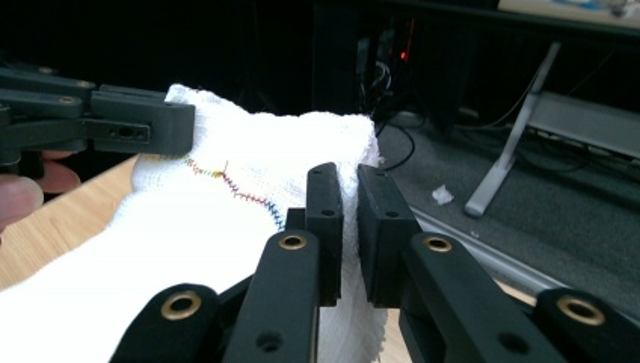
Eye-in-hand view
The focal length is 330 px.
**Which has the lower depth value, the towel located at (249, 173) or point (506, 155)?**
towel located at (249, 173)

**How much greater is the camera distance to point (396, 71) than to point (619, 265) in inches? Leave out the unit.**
27

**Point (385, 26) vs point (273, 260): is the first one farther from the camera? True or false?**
true

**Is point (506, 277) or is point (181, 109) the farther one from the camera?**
point (506, 277)

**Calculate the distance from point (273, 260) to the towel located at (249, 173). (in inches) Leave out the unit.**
3

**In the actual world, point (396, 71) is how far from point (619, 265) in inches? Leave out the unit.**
50

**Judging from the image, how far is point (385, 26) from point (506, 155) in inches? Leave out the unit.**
33

